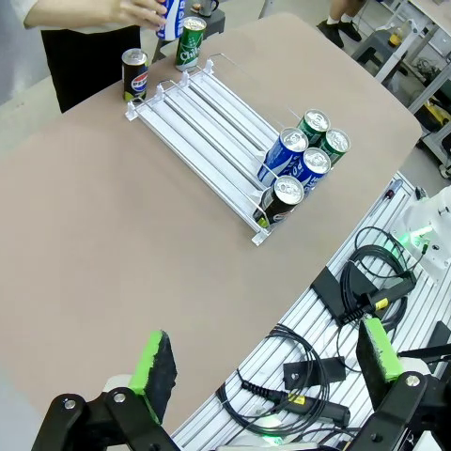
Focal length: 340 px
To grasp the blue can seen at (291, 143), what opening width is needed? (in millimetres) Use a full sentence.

The width of the blue can seen at (291, 143) is 49 mm.

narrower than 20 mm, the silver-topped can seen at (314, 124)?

No

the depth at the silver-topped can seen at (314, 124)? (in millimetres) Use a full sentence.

The range from the camera to the silver-topped can seen at (314, 124) is 582 mm.

